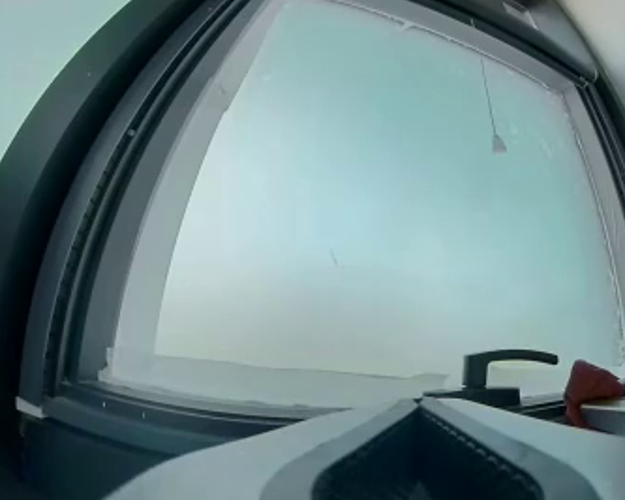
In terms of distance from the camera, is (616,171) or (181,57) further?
(616,171)

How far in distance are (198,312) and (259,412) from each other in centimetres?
12.0

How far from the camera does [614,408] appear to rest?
0.13 metres

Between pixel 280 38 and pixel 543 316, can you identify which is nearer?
pixel 543 316

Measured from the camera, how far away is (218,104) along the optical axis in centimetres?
39.2

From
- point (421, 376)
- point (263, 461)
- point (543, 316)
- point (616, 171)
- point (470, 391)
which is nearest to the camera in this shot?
point (263, 461)

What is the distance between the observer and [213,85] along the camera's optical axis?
0.40 metres

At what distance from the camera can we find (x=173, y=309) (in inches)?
11.75

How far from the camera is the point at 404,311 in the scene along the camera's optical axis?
1.005 feet

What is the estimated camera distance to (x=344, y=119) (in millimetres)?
399

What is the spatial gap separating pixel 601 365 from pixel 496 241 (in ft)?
0.96

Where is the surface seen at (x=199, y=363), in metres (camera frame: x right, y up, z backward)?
(-0.117, -0.110, -0.281)

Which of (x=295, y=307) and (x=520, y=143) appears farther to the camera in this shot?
(x=520, y=143)

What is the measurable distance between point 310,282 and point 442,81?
1.476 ft

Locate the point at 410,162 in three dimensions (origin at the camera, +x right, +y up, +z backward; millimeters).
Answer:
(133, 128, -381)

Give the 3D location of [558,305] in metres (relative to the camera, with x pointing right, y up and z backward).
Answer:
(0.365, -0.084, -0.317)

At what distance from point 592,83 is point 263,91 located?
78.3cm

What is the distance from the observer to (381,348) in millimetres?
291

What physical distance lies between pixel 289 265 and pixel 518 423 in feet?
0.90

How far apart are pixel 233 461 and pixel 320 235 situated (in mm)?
276

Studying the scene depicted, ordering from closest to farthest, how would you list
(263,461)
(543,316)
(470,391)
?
1. (263,461)
2. (470,391)
3. (543,316)

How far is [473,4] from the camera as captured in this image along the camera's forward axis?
0.43 m

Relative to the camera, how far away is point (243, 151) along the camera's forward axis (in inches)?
14.50
